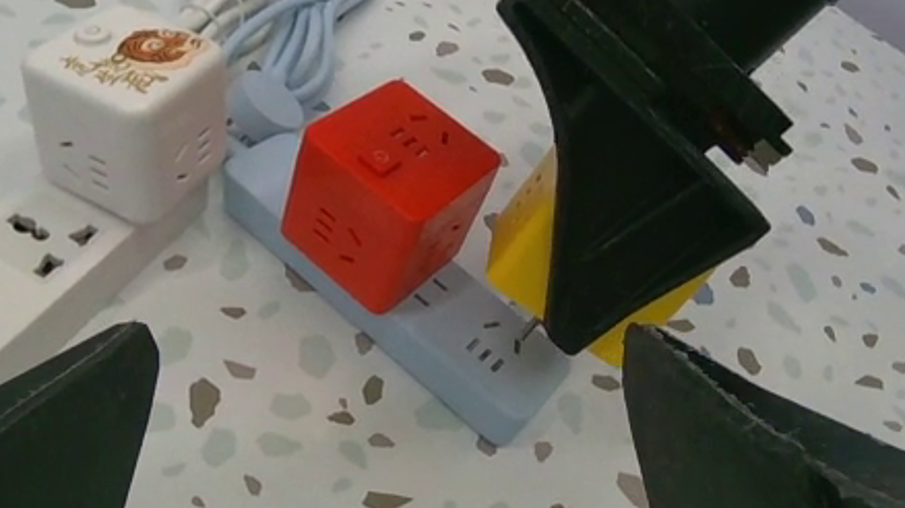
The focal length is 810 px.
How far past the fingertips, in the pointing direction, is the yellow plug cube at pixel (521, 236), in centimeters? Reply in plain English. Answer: The forward distance from the fingertips along the tool axis to the yellow plug cube at pixel (521, 236) is 9 centimeters.
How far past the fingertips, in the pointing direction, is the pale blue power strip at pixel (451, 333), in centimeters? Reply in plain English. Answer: The forward distance from the fingertips along the tool axis to the pale blue power strip at pixel (451, 333) is 10 centimeters.
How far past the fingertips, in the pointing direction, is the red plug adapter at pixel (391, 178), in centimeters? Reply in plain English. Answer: The forward distance from the fingertips along the tool axis to the red plug adapter at pixel (391, 178) is 12 centimeters.
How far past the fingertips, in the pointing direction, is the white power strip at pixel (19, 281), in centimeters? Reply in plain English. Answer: The forward distance from the fingertips along the tool axis to the white power strip at pixel (19, 281) is 9 centimeters.
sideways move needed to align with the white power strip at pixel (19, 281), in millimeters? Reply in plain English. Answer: Compared with the fingertips, the white power strip at pixel (19, 281) sits off to the side by 140 millimeters left.
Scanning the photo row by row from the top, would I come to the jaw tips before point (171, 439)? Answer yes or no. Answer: Yes.
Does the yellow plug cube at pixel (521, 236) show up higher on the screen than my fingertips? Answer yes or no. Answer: Yes.
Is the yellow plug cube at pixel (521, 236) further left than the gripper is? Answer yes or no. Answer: No.
